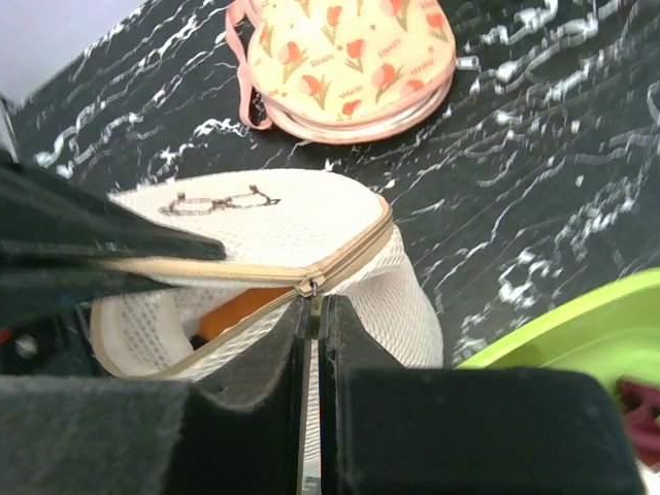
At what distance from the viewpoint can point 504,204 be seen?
34.4 centimetres

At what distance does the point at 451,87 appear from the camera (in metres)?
0.40

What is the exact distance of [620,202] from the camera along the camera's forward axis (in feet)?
1.04

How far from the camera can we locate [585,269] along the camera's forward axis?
1.013 feet

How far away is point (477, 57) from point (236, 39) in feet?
0.84

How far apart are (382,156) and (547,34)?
0.592 ft

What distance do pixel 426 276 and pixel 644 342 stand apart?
0.483ft

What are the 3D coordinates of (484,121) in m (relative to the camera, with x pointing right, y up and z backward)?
(0.131, 0.107, -0.375)

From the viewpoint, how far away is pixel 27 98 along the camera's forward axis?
59.1 centimetres

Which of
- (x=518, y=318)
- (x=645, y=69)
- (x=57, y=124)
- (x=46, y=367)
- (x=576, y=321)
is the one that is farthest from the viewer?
(x=57, y=124)

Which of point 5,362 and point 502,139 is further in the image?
point 5,362

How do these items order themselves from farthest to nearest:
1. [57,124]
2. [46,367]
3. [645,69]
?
[57,124], [46,367], [645,69]

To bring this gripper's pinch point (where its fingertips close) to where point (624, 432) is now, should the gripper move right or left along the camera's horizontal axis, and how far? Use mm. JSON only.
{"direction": "right", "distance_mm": 25}

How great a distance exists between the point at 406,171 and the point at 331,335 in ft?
0.99

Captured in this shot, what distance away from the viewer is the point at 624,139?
332 mm

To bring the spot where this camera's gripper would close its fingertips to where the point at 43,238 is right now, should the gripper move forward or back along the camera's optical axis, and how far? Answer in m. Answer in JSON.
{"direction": "back", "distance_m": 0.027}

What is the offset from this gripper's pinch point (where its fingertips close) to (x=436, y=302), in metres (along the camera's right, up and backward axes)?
(0.084, -0.023, -0.184)

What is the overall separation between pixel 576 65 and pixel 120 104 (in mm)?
480

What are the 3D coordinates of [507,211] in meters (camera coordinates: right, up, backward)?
(0.138, 0.027, -0.341)

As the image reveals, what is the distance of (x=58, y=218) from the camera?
12.3 cm

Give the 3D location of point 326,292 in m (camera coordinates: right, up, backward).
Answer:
(-0.001, -0.014, -0.143)

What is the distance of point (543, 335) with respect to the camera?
0.24m

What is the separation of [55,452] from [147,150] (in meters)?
0.50

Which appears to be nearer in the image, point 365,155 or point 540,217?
point 540,217

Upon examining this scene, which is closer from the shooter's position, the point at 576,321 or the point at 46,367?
the point at 576,321

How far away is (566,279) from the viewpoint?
1.019ft

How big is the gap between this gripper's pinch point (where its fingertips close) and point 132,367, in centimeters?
9.1
